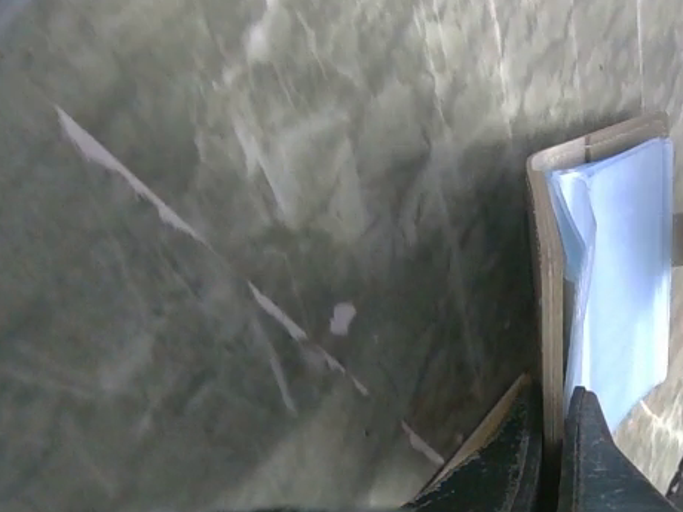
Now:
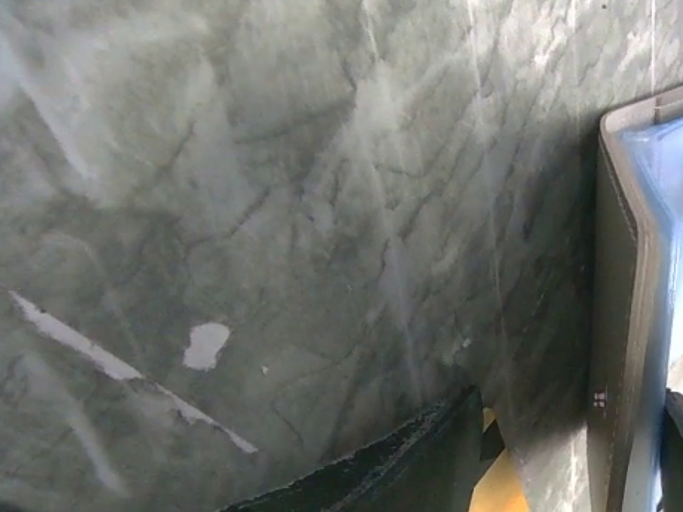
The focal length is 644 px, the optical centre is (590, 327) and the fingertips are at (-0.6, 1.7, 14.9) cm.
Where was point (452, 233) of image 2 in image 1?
[494, 243]
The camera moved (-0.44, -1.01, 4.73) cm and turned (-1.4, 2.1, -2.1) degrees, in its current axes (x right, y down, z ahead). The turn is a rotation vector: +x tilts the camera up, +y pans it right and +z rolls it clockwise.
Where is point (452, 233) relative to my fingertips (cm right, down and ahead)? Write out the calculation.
Same point in image 1: (494, 243)
Lens distortion: small
Corrected for the turn = (494, 243) rotated by (1.4, -2.1, 2.1) degrees = (473, 222)
Shift in x = 473 - 452 = 21 px
Pixels from centre = 473 - 590 = -117 px
Depth = (focal length · move right - pixels from centre · move ahead) / shift = (644 · (-0.44) - (-117) · 4.73) / 21 = (-283.36 - (-553.41)) / 21 = 270.05 / 21 = 12.9 cm
Right of the camera = (x - centre x) · depth / focal length = (452 - 590) · 12.9 / 644 = -2.8 cm
Down from the camera = (y - centre y) · depth / focal length = (233 - 327) · 12.9 / 644 = -1.9 cm
From the fingertips = (right, down, depth) - fingertips = (-2.8, -1.9, 12.9) - (-0.6, 1.7, 14.9) = (-2.2, -3.6, -2.0) cm
Between the fingers? no
